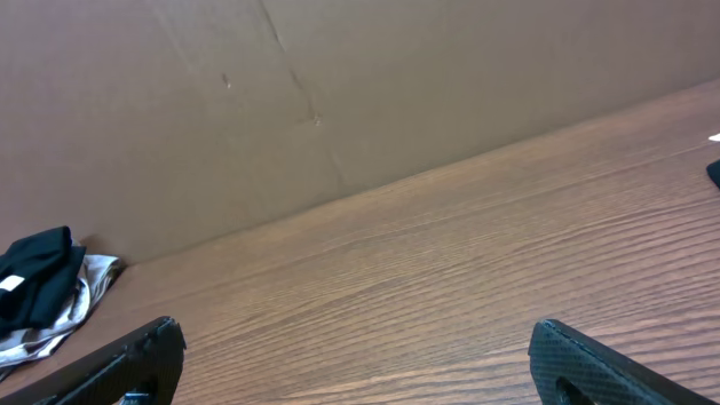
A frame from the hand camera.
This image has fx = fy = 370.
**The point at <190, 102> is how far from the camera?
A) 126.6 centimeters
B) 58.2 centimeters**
B) 58.2 centimeters

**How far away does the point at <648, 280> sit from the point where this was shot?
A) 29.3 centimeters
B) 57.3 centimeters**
A) 29.3 centimeters

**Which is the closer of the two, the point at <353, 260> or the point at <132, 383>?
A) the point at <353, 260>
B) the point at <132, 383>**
B) the point at <132, 383>

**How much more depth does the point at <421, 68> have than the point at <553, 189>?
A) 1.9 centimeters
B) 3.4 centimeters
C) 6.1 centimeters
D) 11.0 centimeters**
D) 11.0 centimeters

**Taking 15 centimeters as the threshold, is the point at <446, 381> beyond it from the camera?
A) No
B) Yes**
B) Yes

